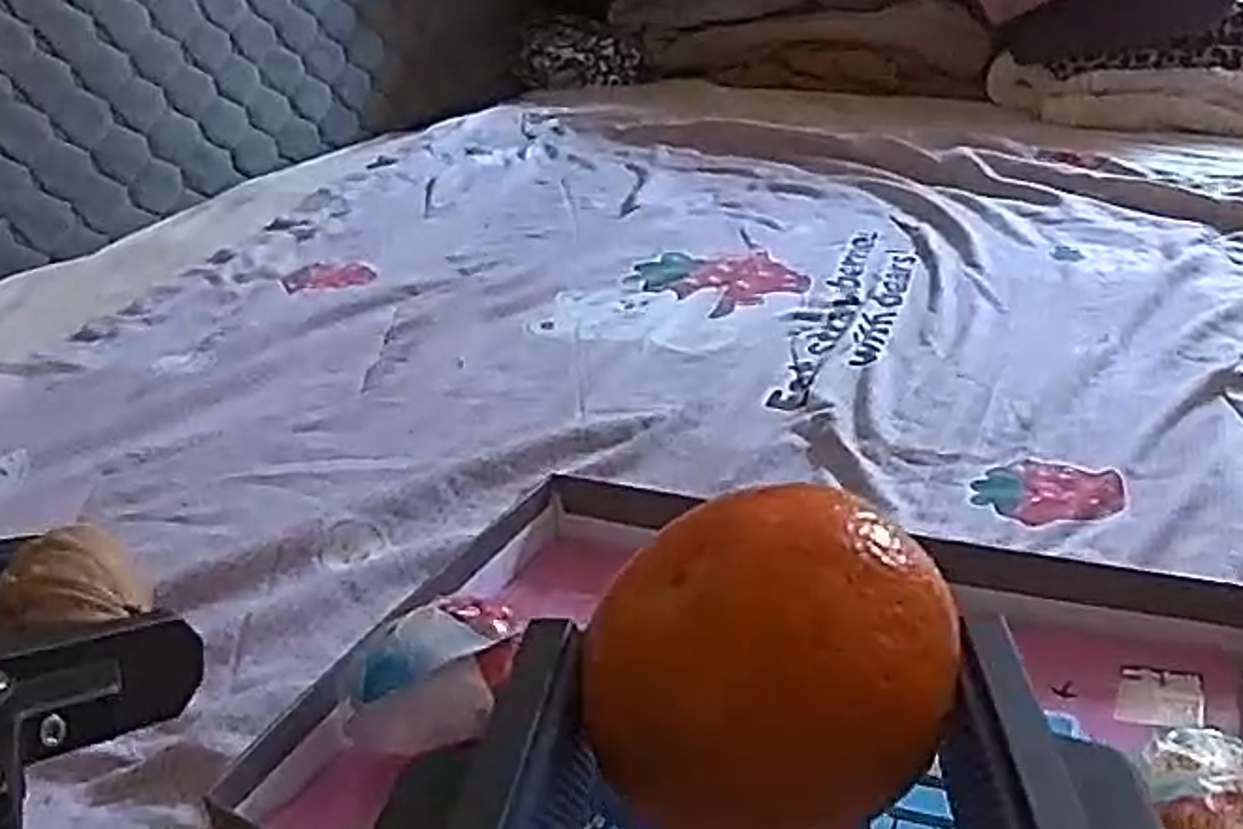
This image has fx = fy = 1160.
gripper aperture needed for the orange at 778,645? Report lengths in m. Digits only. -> 0.036
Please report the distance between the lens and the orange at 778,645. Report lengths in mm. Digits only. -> 99
